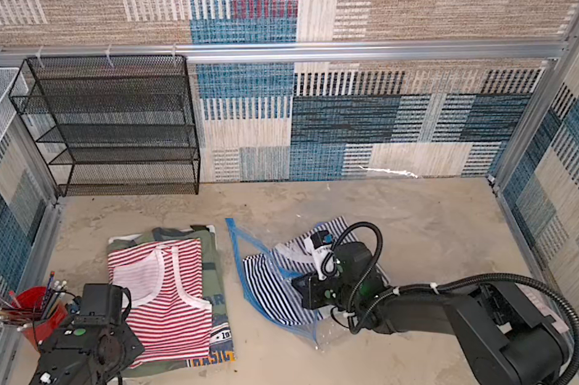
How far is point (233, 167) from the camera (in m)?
1.229
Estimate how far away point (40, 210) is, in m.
1.229
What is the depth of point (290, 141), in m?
1.170
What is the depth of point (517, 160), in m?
1.191
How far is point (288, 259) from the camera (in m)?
1.060
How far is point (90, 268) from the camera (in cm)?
107.4
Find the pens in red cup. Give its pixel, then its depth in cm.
(13, 316), 87.1 cm
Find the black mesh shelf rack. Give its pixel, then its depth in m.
(100, 120), 1.111 m
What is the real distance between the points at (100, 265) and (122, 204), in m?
0.194
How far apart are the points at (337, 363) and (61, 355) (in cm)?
53.5
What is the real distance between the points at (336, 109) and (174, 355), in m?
0.665
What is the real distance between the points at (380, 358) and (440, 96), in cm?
61.2
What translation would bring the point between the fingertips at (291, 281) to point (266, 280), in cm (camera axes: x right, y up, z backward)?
-5.3, -0.2, -4.4
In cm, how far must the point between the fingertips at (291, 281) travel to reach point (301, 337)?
12.4
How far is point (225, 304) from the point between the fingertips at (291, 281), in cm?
15.0
